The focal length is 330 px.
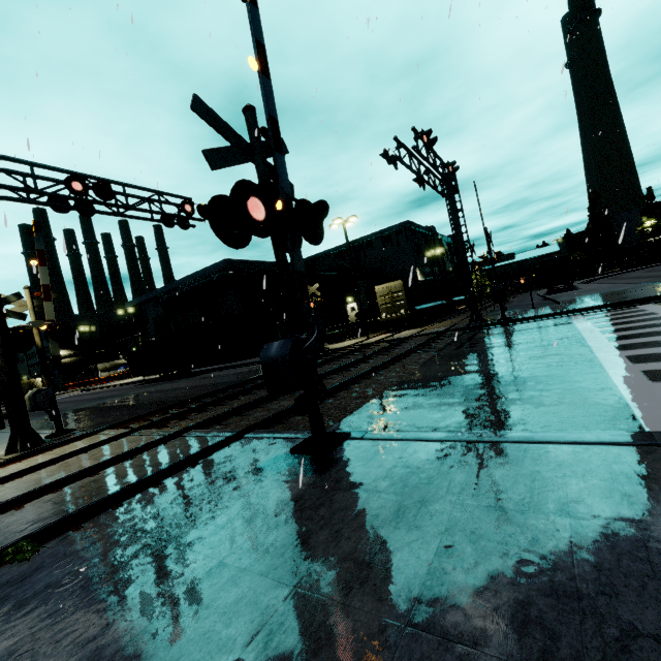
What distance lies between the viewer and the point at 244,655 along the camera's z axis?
6.23ft

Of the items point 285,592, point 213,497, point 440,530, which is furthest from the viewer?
point 213,497

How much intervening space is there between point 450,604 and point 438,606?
0.07m

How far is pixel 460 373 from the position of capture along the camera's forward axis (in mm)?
8914

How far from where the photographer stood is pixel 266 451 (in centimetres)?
521

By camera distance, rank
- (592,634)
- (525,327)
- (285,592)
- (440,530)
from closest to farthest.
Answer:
(592,634) < (285,592) < (440,530) < (525,327)

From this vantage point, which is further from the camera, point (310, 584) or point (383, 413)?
point (383, 413)

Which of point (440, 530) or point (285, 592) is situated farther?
point (440, 530)

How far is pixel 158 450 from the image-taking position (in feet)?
21.8

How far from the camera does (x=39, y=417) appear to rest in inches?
870

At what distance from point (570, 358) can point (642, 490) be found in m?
6.39

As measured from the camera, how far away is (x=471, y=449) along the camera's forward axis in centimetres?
381

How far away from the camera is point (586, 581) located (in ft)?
6.23

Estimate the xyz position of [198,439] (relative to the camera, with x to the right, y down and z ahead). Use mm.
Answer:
(-2725, 2255, 6840)

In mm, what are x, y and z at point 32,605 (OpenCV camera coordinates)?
(-2460, 2272, 2729)

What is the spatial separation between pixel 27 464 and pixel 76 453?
4.68ft

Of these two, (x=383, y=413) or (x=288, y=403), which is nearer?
(x=383, y=413)

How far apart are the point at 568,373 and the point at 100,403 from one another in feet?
88.3

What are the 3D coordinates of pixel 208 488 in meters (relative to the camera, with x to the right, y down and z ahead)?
(-1.60, 2.06, 4.32)

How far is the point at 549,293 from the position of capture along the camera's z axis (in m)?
36.1

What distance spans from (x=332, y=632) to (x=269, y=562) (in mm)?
879

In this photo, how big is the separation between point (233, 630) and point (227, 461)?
3.26m

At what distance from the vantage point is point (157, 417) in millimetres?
11102
